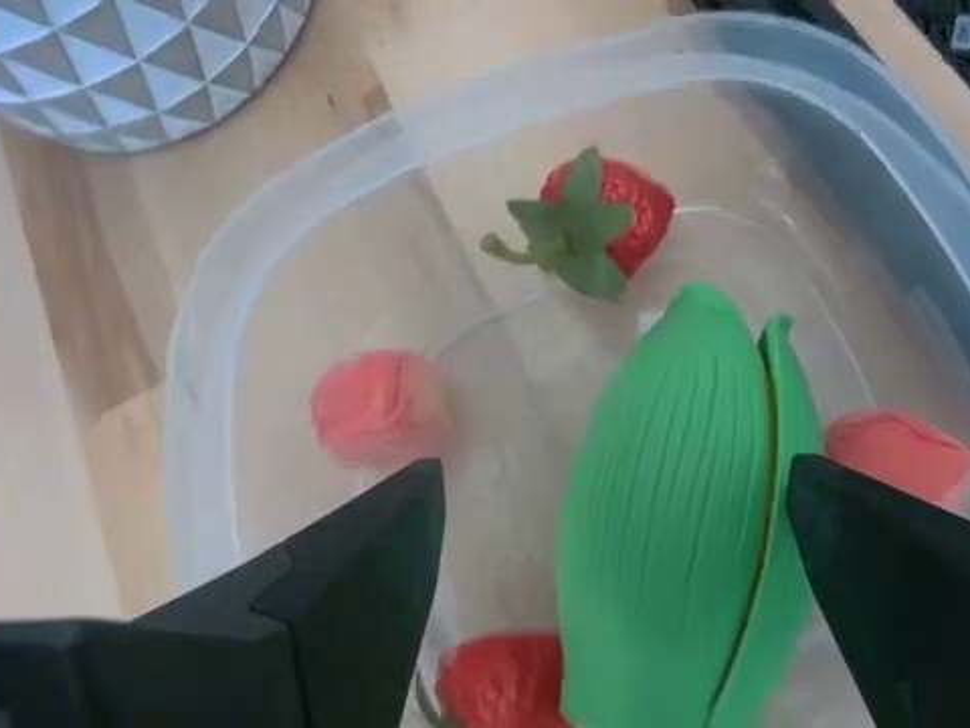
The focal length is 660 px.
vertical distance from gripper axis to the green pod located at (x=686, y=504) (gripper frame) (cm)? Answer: Down 0.5 centimeters
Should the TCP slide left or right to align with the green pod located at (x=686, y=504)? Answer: Right
